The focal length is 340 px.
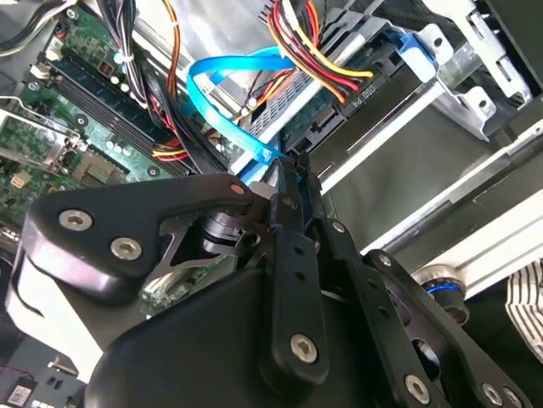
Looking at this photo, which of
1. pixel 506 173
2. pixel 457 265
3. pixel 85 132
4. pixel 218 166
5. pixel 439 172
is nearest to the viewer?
pixel 506 173

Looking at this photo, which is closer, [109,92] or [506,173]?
[506,173]

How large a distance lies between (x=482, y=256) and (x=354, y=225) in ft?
0.861

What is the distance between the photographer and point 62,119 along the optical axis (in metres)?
0.294

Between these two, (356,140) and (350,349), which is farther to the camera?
(356,140)

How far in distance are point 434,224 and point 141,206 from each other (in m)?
0.140

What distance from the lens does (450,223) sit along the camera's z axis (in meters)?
0.163

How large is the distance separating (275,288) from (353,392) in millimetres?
25

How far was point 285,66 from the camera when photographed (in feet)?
0.699

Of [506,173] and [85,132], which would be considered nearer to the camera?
[506,173]

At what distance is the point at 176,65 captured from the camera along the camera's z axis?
0.250 m

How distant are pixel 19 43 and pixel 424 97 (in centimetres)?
29.6

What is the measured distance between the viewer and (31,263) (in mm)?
66

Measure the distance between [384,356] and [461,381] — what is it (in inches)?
1.08

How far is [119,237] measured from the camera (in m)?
0.071

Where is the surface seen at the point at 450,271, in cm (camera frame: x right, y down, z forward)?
(22.0, 8.4, 40.6)

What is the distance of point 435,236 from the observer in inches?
6.57

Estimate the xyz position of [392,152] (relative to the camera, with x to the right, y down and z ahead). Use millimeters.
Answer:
(93, -38, 256)

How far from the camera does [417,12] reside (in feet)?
0.467

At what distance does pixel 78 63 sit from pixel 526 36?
287 millimetres

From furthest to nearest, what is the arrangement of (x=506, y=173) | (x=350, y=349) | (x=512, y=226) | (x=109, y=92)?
(x=512, y=226) → (x=109, y=92) → (x=506, y=173) → (x=350, y=349)

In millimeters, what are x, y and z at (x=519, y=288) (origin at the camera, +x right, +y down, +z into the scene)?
(442, 152, 589)

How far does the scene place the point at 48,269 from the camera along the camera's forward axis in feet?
0.213
